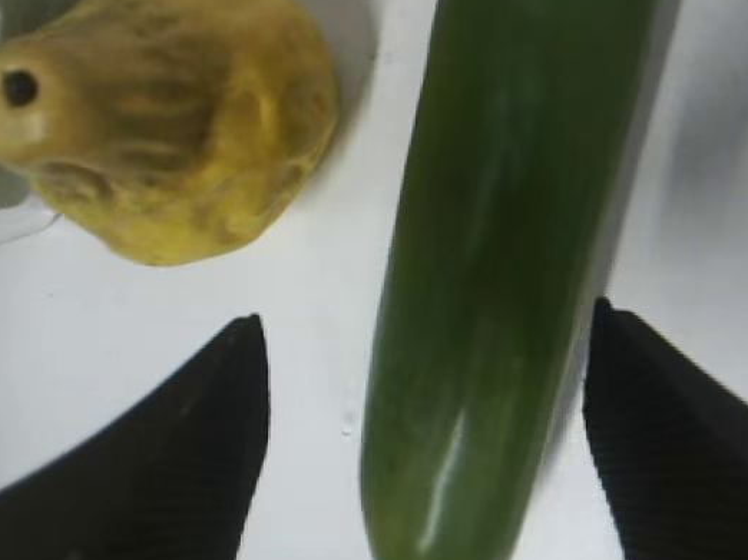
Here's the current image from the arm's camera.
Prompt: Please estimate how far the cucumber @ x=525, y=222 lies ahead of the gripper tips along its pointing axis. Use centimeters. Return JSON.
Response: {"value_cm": 1.7}

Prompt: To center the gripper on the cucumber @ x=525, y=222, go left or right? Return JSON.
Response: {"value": "right"}

